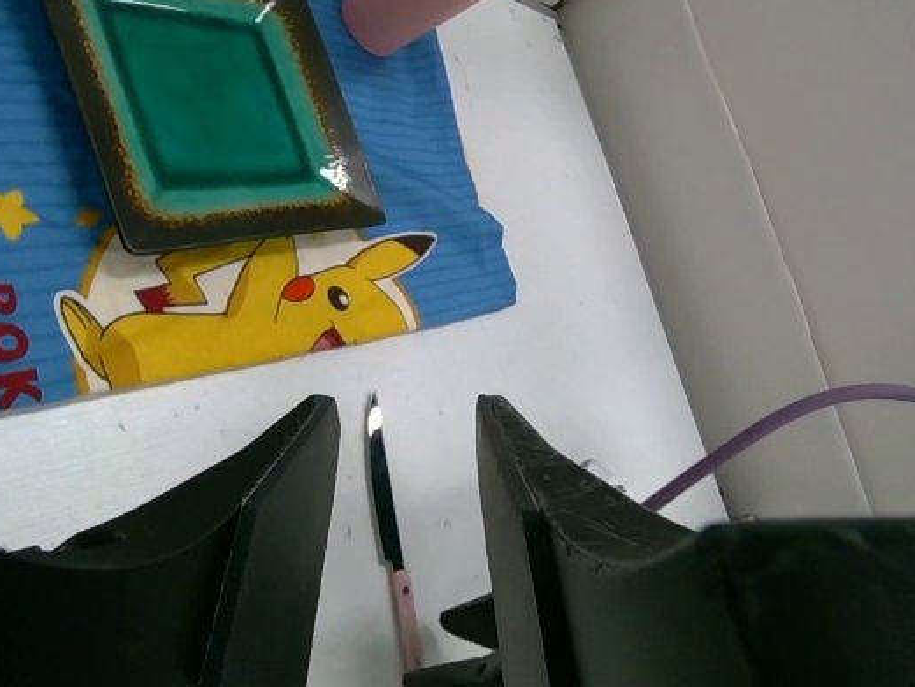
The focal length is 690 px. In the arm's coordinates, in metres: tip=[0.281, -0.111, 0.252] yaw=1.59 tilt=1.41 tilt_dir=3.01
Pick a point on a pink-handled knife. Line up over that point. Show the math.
Pink-handled knife: pixel (376, 448)
Spot straight below the gripper: (45, 545)
Gap right in the picture ~ 0.193 m
Gap up in the picture ~ 0.086 m
Picture right, in the arm's axes = (cos(yaw), sin(yaw)) = (cos(1.59), sin(1.59)) = (-0.019, 1.000)
Picture up, in the arm's axes = (-sin(yaw), cos(yaw)) = (-1.000, -0.019)
Move = gap right * picture right + gap up * picture up = 0.193 * (-0.019, 1.000) + 0.086 * (-1.000, -0.019) = (-0.090, 0.191) m
New position = tip + move = (0.281, -0.111) + (-0.090, 0.191) = (0.191, 0.080) m
Distance to move = sqrt((-0.090)**2 + 0.191**2) = 0.211 m
Lined up to begin with (within 0.02 m)? 0.211 >= 0.02, so no
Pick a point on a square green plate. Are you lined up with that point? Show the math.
Square green plate: pixel (223, 137)
Spot straight below the gripper: (45, 545)
Gap right in the picture ~ 0.044 m
Gap up in the picture ~ 0.257 m
Picture right, in the arm's axes = (cos(yaw), sin(yaw)) = (cos(1.59), sin(1.59)) = (-0.019, 1.000)
Picture up, in the arm's axes = (-sin(yaw), cos(yaw)) = (-1.000, -0.019)
Move = gap right * picture right + gap up * picture up = 0.044 * (-0.019, 1.000) + 0.257 * (-1.000, -0.019) = (-0.258, 0.039) m
New position = tip + move = (0.281, -0.111) + (-0.258, 0.039) = (0.023, -0.072) m
Distance to move = sqrt((-0.258)**2 + 0.039**2) = 0.261 m
Lined up (within 0.02 m)? 0.261 >= 0.02, so no
